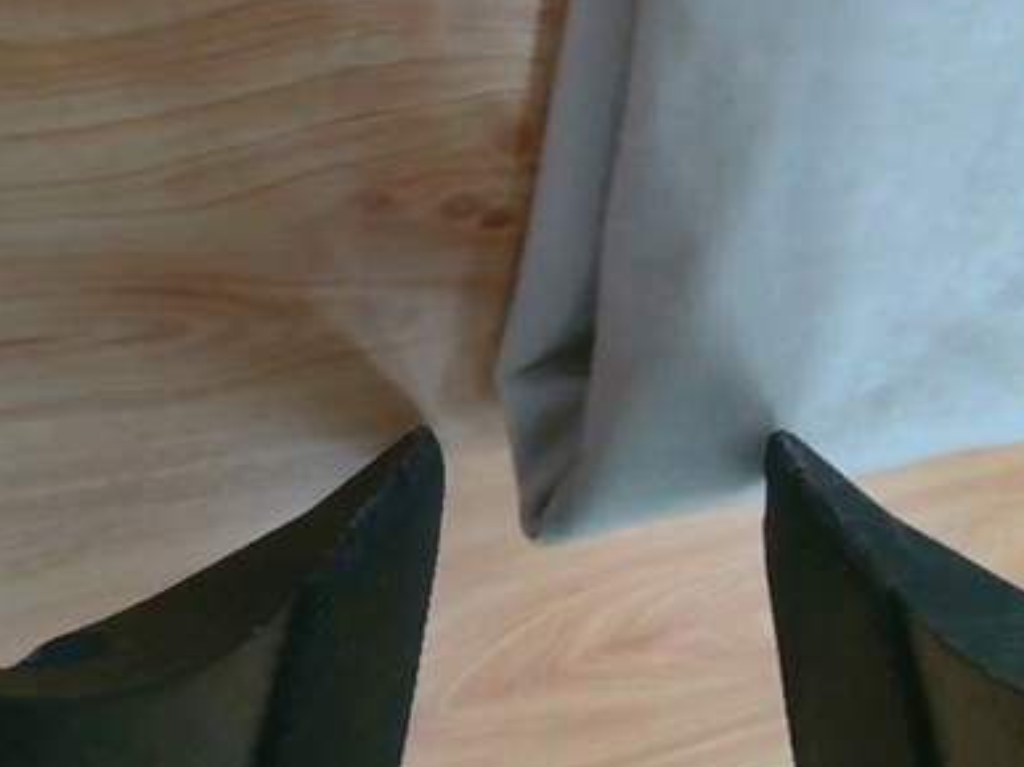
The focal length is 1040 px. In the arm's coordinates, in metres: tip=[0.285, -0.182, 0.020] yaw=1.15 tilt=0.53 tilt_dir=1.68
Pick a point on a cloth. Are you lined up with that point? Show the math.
Cloth: pixel (998, 57)
Spot straight below the gripper: (598, 465)
Gap right in the picture ≈ 0.060 m
Gap up in the picture ≈ 0.052 m
Picture right, in the arm's axes = (cos(yaw), sin(yaw)) = (cos(1.15), sin(1.15)) = (0.408, 0.913)
Picture up, in the arm's axes = (-sin(yaw), cos(yaw)) = (-0.913, 0.408)
Move = gap right * picture right + gap up * picture up = 0.060 * (0.408, 0.913) + 0.052 * (-0.913, 0.408) = (-0.023, 0.076) m
New position = tip + move = (0.285, -0.182) + (-0.023, 0.076) = (0.262, -0.106) m
Length of the move = sqrt((-0.023)^2 + 0.076^2) = 0.079 m
Lined up (within 0.02 m)? 0.079 >= 0.02, so no
